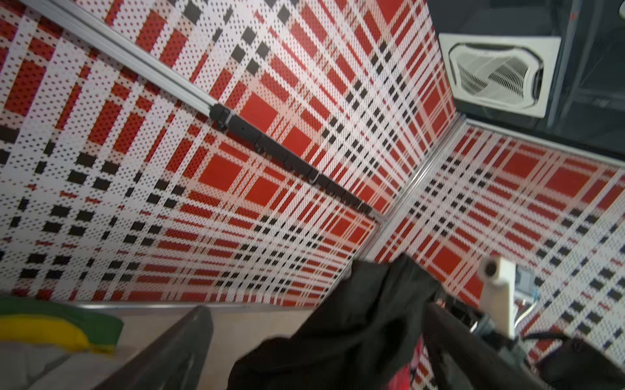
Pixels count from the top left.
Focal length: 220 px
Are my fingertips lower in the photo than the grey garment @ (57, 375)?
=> no
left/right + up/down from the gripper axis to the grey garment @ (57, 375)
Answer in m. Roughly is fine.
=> left: 0.29m, down: 0.20m
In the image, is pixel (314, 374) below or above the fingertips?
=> below
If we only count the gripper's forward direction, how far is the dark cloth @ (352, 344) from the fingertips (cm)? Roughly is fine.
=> 7cm
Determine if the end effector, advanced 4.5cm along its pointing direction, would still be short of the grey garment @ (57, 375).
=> yes
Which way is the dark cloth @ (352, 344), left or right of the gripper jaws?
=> right
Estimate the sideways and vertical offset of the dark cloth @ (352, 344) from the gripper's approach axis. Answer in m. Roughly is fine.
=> right: 0.04m, down: 0.13m
